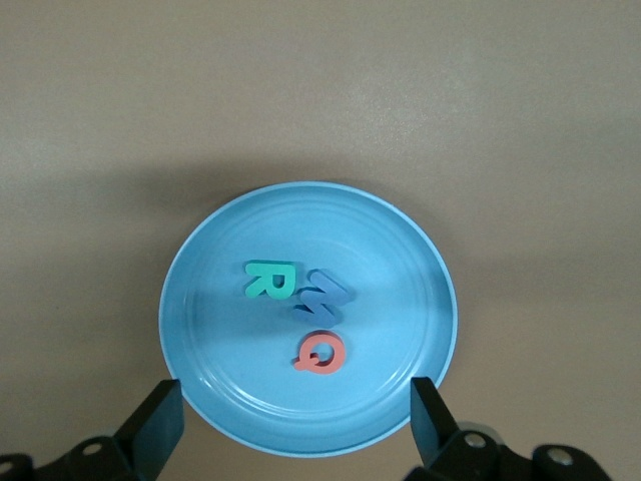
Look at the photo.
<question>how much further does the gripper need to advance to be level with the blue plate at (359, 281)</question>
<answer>0.110 m</answer>
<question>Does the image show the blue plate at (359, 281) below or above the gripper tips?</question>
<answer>above</answer>
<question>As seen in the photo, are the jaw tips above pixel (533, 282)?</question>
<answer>no</answer>
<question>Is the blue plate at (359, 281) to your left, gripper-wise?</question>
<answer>no</answer>
